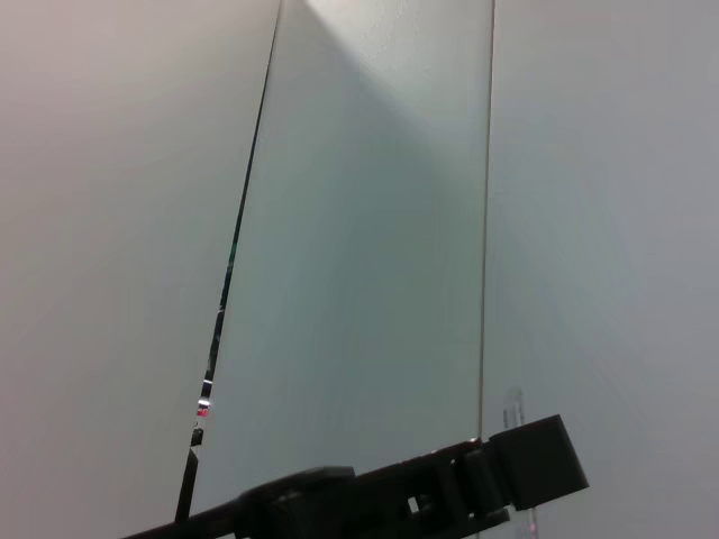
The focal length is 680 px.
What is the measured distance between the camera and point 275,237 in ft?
2.756

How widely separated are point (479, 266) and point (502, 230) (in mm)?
37

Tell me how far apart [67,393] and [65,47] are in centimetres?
39.6

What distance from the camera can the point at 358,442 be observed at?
2.057ft

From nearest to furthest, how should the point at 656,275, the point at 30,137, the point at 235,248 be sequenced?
the point at 656,275
the point at 30,137
the point at 235,248

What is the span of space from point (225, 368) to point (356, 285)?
227 millimetres

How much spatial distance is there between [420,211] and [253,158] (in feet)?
1.162

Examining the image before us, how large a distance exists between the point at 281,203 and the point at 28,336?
322 millimetres

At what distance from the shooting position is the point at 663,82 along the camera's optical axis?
0.534 meters

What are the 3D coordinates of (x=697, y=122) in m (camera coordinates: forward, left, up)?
(0.503, -0.241, 0.109)

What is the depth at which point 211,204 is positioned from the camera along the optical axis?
89.2 centimetres

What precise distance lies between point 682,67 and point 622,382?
247 millimetres

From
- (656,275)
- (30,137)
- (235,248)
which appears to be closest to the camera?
(656,275)

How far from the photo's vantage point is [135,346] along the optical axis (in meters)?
0.784

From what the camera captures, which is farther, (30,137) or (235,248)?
(235,248)

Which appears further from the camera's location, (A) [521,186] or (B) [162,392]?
(B) [162,392]

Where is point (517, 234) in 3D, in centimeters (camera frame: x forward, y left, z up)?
(58.3, -12.8, 3.2)

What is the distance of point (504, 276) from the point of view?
0.576 meters

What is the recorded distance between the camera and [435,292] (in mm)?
625

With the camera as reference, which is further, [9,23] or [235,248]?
[235,248]

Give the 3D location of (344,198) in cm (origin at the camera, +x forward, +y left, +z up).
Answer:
(76.9, 2.6, 8.3)

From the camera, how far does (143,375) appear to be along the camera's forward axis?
2.575ft

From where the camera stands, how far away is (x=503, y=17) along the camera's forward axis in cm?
68.5
